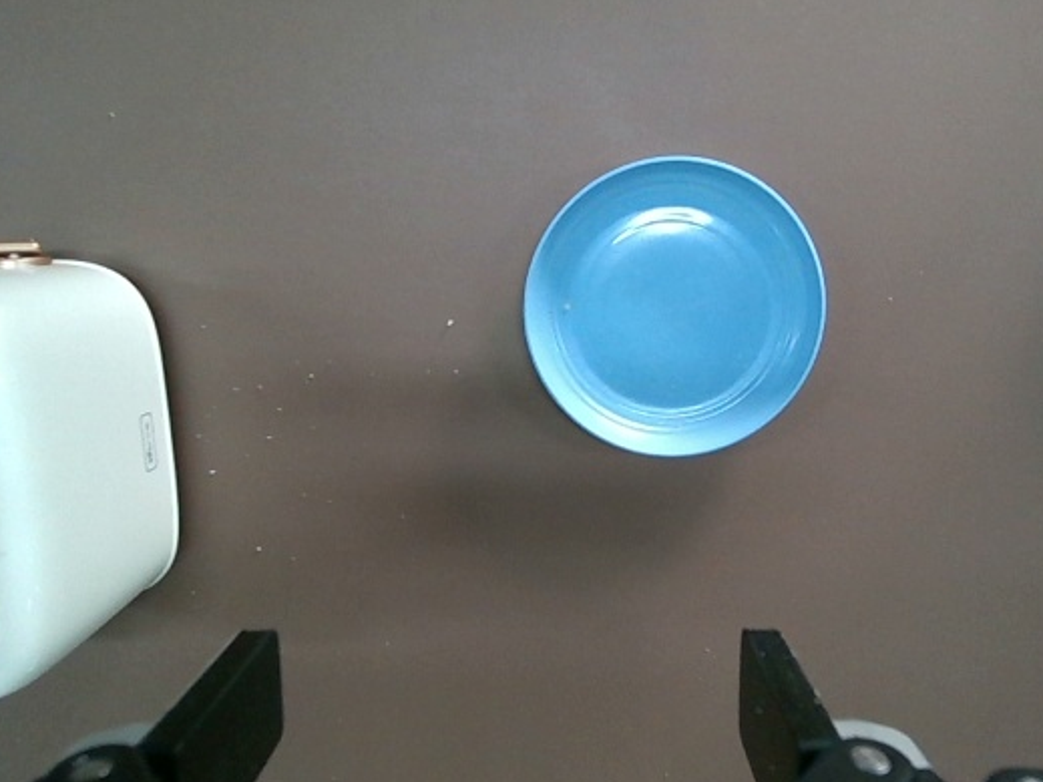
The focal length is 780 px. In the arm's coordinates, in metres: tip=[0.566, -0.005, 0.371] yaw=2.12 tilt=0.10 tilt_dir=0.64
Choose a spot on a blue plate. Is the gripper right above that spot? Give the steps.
Blue plate: pixel (674, 286)
Going straight down, the gripper lands at: (542, 344)
Error right in the picture ≈ 0.089 m
Error up in the picture ≈ 0.035 m
Picture right, in the arm's axes = (cos(yaw), sin(yaw)) = (cos(2.12), sin(2.12)) = (-0.522, 0.853)
Picture up, in the arm's axes = (-sin(yaw), cos(yaw)) = (-0.853, -0.522)
Move = error right × picture right + error up × picture up = 0.089 × (-0.522, 0.853) + 0.035 × (-0.853, -0.522) = (-0.076, 0.058) m
New position = tip + move = (0.566, -0.005) + (-0.076, 0.058) = (0.490, 0.053) m
Length of the move = √((-0.076)² + 0.058²) = 0.096 m
Lined up (within 0.02 m)? 0.096 ≥ 0.02, so no
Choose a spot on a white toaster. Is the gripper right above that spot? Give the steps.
White toaster: pixel (37, 350)
Going straight down, the gripper lands at: (542, 344)
Error right in the picture ≈ -0.258 m
Error up in the picture ≈ 0.022 m
Picture right, in the arm's axes = (cos(yaw), sin(yaw)) = (cos(2.12), sin(2.12)) = (-0.522, 0.853)
Picture up, in the arm's axes = (-sin(yaw), cos(yaw)) = (-0.853, -0.522)
Move = error right × picture right + error up × picture up = -0.258 × (-0.522, 0.853) + 0.022 × (-0.853, -0.522) = (0.116, -0.232) m
New position = tip + move = (0.566, -0.005) + (0.116, -0.232) = (0.682, -0.237) m
Length of the move = √(0.116² + (-0.232)²) = 0.259 m
Lined up (within 0.02 m)? 0.259 ≥ 0.02, so no
